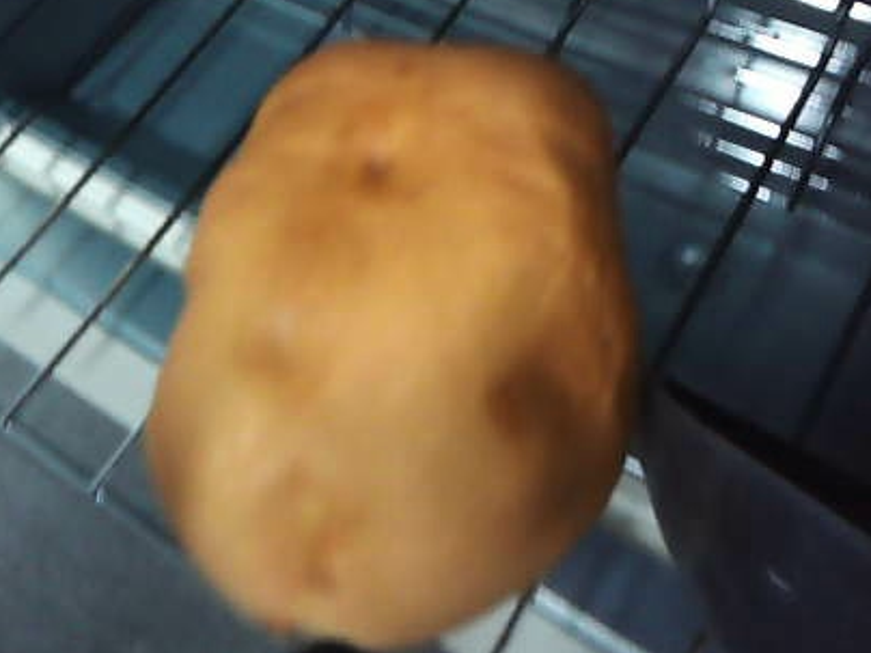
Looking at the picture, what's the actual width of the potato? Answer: Around 2.3 inches
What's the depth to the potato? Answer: Around 4.4 inches
